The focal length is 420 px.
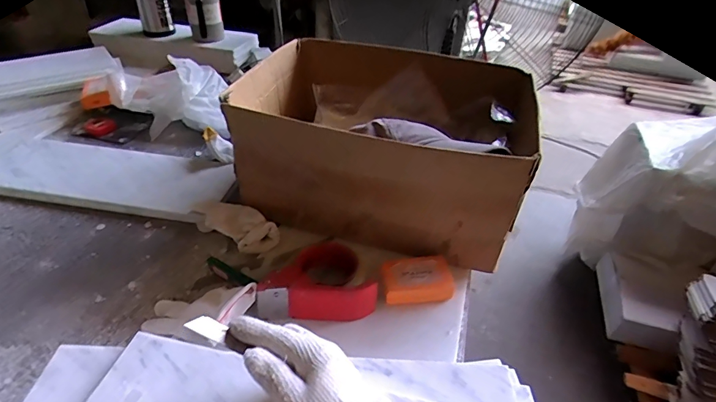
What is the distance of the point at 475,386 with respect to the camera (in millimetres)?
409

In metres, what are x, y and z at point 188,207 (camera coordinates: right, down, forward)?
(-0.279, 0.011, 0.689)

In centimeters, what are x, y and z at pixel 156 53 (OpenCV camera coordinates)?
(-59.3, -43.4, 123.1)

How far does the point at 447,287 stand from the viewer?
0.57 m

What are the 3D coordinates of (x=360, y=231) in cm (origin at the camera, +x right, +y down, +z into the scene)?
(0.4, 4.6, 63.5)

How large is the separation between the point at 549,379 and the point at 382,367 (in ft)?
3.75

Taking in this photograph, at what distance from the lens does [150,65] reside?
1.24 metres

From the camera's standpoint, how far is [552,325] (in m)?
1.38

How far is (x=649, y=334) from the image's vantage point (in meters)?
1.23

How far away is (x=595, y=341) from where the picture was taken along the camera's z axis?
1344 millimetres

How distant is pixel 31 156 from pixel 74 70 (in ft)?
1.17

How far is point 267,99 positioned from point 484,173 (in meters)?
0.40

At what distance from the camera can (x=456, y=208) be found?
54.6 centimetres

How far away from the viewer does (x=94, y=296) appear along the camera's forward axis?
57.6cm

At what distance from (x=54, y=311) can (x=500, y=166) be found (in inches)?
23.94

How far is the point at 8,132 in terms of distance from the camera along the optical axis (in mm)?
904

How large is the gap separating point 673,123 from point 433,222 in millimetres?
1163

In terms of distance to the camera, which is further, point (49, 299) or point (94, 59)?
point (94, 59)

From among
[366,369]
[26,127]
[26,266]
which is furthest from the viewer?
[26,127]

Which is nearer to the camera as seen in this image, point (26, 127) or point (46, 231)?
point (46, 231)

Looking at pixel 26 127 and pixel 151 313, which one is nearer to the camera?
pixel 151 313

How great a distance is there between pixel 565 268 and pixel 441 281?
104.4 cm

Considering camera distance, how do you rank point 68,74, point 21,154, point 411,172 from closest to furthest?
point 411,172 → point 21,154 → point 68,74
